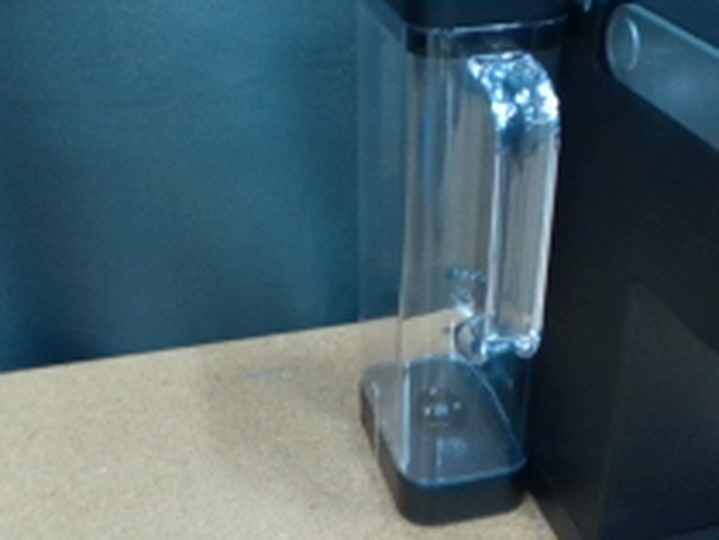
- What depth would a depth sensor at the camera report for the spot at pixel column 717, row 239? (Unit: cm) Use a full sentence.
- In this image, the depth of the spot at pixel column 717, row 239 is roughly 39.0cm.
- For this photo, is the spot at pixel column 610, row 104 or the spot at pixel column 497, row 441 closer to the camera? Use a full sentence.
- In this photo, of the spot at pixel column 610, row 104 and the spot at pixel column 497, row 441, the one closer to the camera is the spot at pixel column 610, row 104.
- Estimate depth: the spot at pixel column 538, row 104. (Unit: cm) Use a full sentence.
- The spot at pixel column 538, row 104 lies at roughly 44.3cm from the camera.
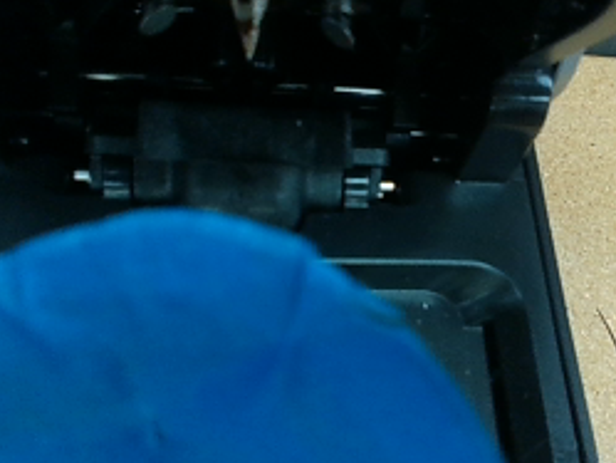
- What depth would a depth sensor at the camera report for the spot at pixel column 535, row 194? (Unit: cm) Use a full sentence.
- In this image, the depth of the spot at pixel column 535, row 194 is roughly 14.7cm.
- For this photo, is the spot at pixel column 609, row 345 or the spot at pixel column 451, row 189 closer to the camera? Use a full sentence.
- In this photo, of the spot at pixel column 609, row 345 and the spot at pixel column 451, row 189, the one closer to the camera is the spot at pixel column 451, row 189.
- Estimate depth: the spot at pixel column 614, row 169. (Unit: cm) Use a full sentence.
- The spot at pixel column 614, row 169 lies at roughly 48.6cm from the camera.
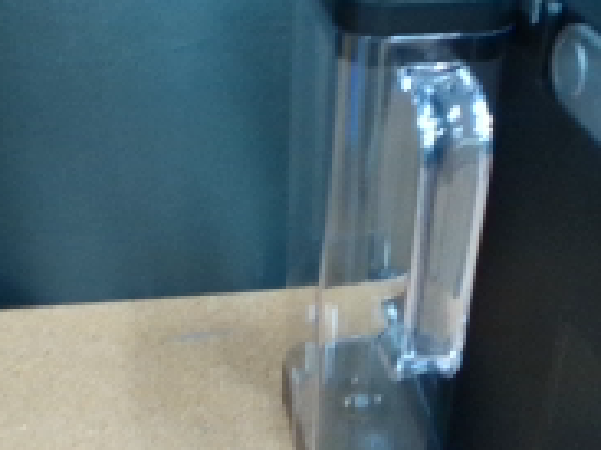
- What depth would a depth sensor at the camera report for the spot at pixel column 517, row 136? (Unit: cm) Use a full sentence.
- In this image, the depth of the spot at pixel column 517, row 136 is roughly 43.4cm.
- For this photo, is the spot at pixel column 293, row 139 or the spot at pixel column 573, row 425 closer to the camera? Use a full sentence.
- In this photo, of the spot at pixel column 293, row 139 and the spot at pixel column 573, row 425, the one closer to the camera is the spot at pixel column 573, row 425.
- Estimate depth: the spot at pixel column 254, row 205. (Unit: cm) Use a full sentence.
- The spot at pixel column 254, row 205 lies at roughly 70.3cm from the camera.
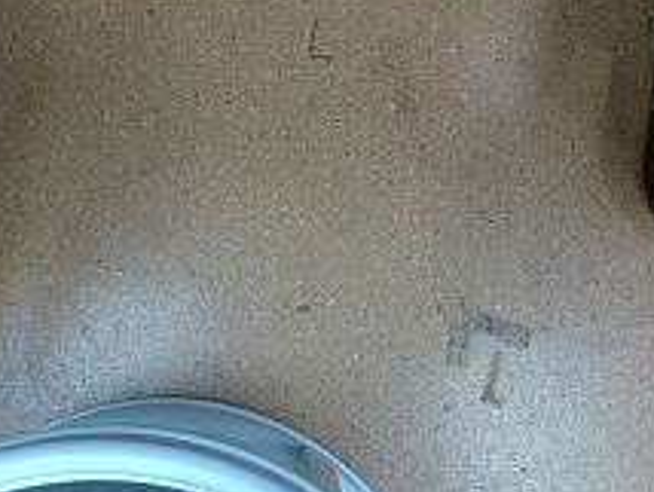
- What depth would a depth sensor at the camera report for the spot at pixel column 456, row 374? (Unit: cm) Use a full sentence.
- In this image, the depth of the spot at pixel column 456, row 374 is roughly 52.5cm.
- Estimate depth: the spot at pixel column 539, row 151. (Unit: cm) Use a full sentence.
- The spot at pixel column 539, row 151 lies at roughly 53.8cm from the camera.
